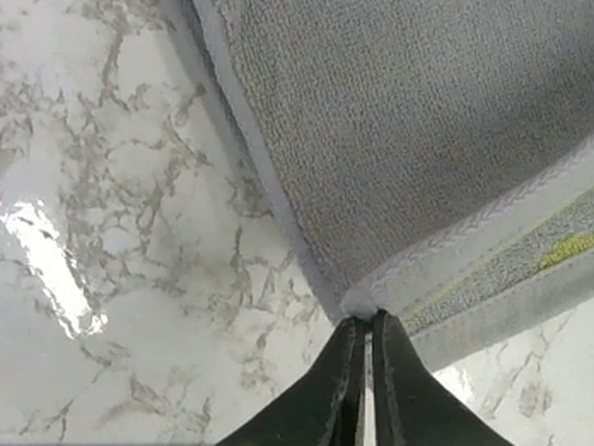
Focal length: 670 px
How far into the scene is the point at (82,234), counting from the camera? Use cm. 18.6
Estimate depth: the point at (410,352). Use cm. 12.0
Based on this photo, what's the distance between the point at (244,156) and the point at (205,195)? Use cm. 1.5
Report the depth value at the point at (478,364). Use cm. 21.6
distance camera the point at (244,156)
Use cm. 19.1
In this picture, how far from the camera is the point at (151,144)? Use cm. 18.6
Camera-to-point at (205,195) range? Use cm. 19.0
